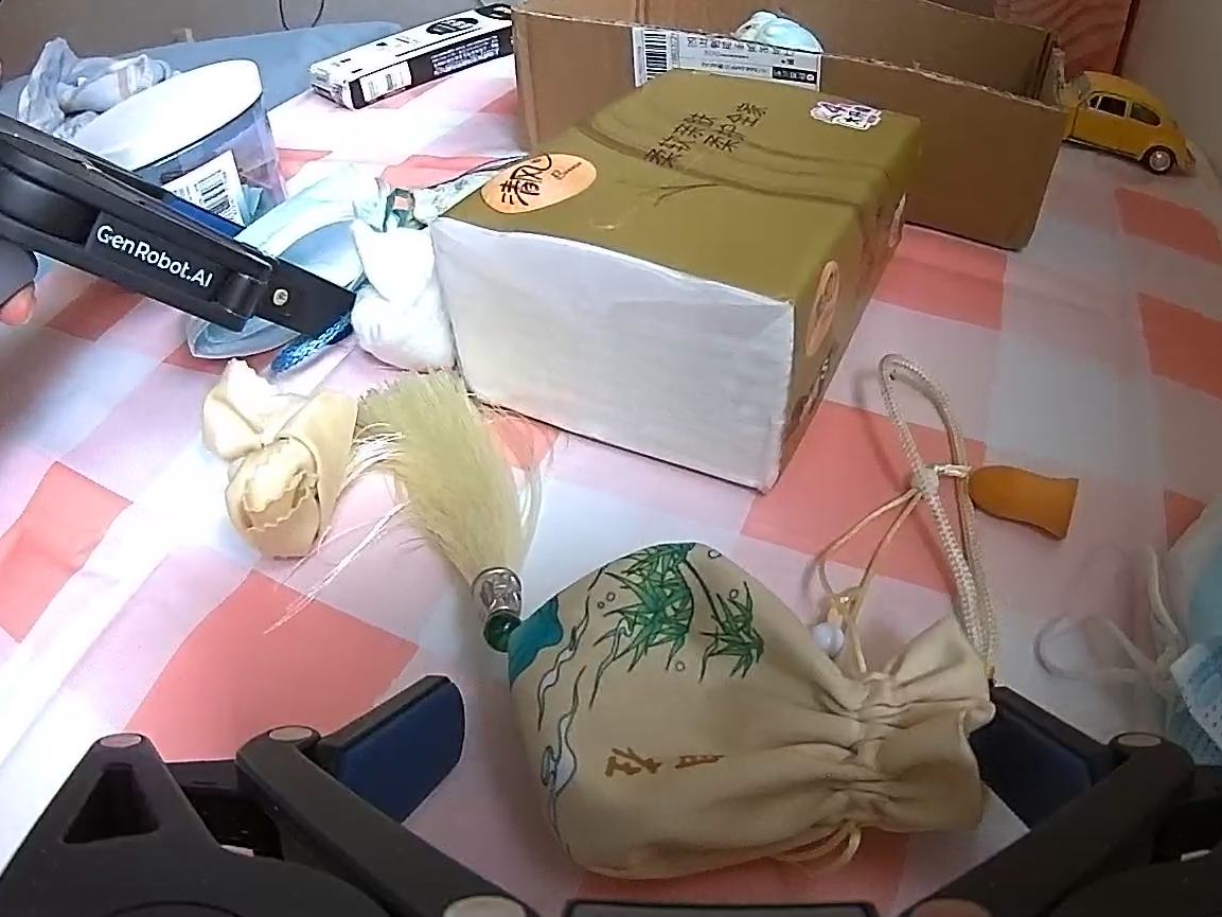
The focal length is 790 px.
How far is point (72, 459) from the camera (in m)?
0.199
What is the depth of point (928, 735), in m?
0.113
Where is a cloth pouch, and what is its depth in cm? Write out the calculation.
Location: (738, 713)
Endpoints: (518, 728), (987, 673)
Apparent size = √((987 - 518)² + (728 - 673)²) = 472 px
True size ≈ 7.6 cm
Depth = focal length × true size / apparent size = 790 × 7.6 / 472 = 12.7 cm
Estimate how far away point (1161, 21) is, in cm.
55.9
